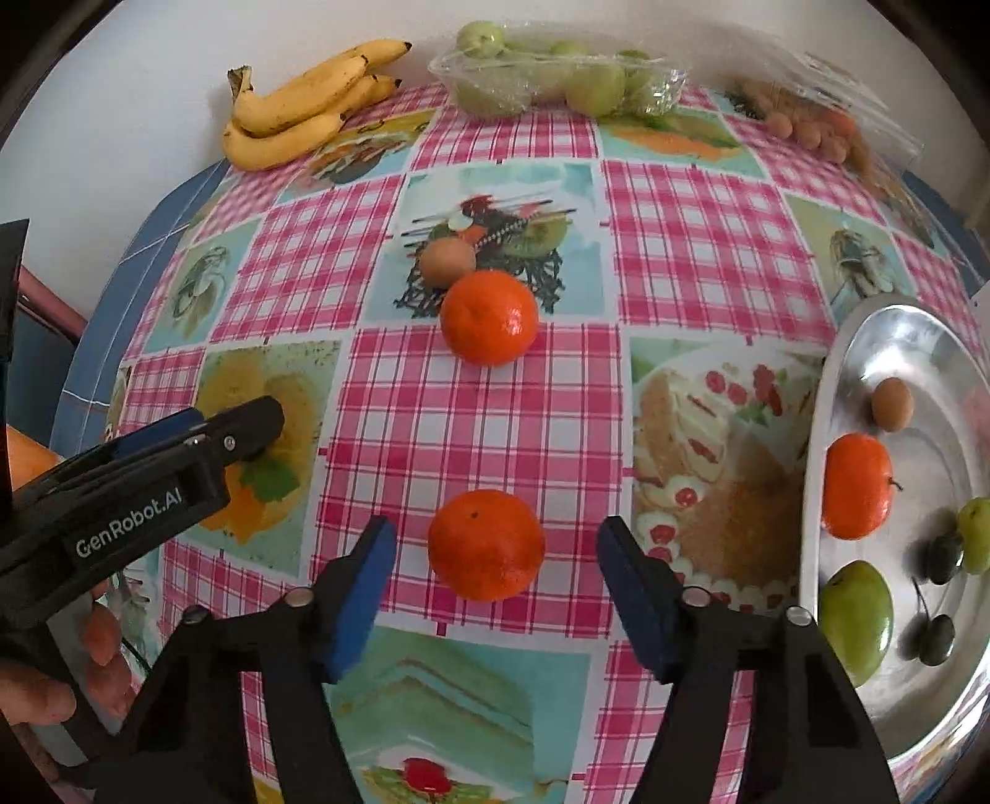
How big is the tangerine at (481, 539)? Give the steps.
Actual size ≈ 3.5 cm
Edges: (449, 501), (524, 588)
Apparent size = √((524 - 449)² + (588 - 501)²) = 115 px
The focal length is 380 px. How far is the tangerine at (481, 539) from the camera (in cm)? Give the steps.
Distance from the camera = focal length × actual size / apparent size = 380 × 3.5 / 115 = 11.6 cm
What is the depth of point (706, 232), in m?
0.158
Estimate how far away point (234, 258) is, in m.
0.222
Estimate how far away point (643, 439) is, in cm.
13.5
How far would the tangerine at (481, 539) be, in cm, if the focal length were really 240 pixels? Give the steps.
Distance from the camera = focal length × actual size / apparent size = 240 × 3.5 / 115 = 7.3 cm
